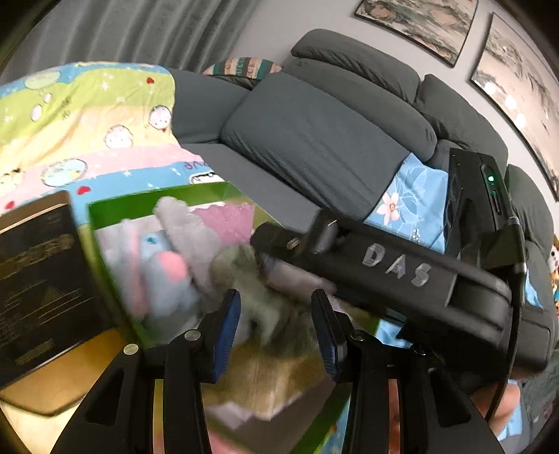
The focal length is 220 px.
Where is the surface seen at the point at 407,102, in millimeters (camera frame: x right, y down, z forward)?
(499, -523, 589)

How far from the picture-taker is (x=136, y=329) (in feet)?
0.311

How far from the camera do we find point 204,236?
150 mm

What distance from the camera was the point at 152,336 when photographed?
0.114 meters

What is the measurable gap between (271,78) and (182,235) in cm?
73.6

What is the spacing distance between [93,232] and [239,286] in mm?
129

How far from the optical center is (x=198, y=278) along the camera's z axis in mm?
134

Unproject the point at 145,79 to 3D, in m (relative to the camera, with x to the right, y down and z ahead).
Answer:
(-0.324, -0.392, 0.341)

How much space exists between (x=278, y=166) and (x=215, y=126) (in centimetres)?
28.0

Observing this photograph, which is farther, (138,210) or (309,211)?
(309,211)

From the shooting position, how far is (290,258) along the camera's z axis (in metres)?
0.100

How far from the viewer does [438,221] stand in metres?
0.507

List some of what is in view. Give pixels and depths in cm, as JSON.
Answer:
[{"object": "long dark grey fabric sofa", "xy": [314, 139], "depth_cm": 56.7}]

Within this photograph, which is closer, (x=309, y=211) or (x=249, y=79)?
(x=309, y=211)

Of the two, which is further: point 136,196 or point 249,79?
point 249,79

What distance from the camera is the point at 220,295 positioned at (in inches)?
5.33

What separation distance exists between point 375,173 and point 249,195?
350 millimetres

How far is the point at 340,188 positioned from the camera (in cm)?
55.4
